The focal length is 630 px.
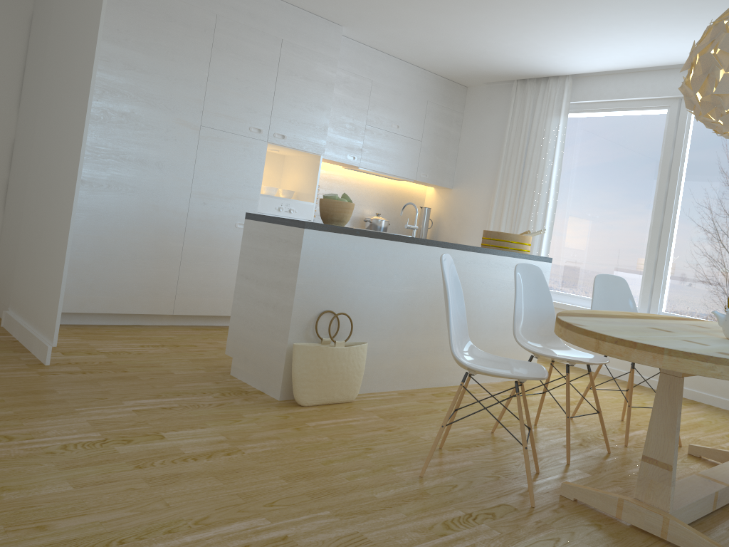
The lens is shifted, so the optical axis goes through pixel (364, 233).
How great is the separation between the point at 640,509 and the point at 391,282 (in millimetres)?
1820

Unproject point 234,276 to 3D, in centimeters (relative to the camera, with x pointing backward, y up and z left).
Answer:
(-510, -35, 105)

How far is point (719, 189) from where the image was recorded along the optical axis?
510cm

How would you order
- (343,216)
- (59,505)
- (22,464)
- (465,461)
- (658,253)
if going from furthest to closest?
(658,253) → (343,216) → (465,461) → (22,464) → (59,505)

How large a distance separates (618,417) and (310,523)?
2.72 meters

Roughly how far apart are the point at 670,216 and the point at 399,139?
2632 mm

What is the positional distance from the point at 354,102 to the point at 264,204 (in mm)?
1452

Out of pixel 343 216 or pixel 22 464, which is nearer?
pixel 22 464

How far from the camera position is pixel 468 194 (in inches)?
271

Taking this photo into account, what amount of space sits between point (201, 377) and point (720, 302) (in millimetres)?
4034

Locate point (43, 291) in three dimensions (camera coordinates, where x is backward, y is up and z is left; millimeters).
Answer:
(-3544, -326, 1808)

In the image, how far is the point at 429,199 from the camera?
7.30m

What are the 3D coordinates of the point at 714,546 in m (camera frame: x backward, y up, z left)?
(-2.13, -1.06, -1.18)

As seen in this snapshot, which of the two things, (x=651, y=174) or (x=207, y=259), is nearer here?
(x=207, y=259)

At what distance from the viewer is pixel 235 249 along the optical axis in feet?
16.7

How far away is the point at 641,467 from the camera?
2.38m

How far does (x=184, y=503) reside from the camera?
201 cm

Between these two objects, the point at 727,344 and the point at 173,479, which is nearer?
the point at 173,479

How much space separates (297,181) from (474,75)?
224 centimetres

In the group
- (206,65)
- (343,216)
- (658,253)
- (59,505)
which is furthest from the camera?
(658,253)

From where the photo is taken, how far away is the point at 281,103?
206 inches

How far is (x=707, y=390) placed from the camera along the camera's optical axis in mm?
4918

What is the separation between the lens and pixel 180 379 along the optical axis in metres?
3.41
